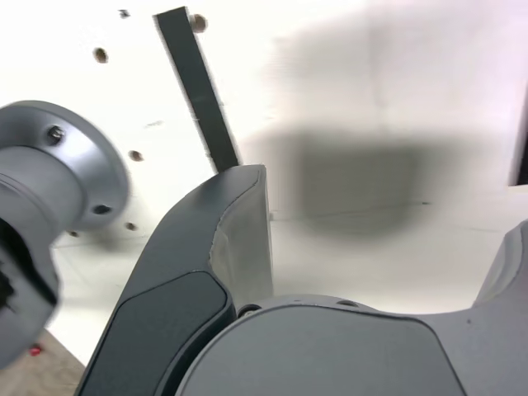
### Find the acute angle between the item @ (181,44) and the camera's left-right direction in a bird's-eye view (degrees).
75

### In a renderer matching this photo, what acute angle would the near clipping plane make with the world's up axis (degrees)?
54

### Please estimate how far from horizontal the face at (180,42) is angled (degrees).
0

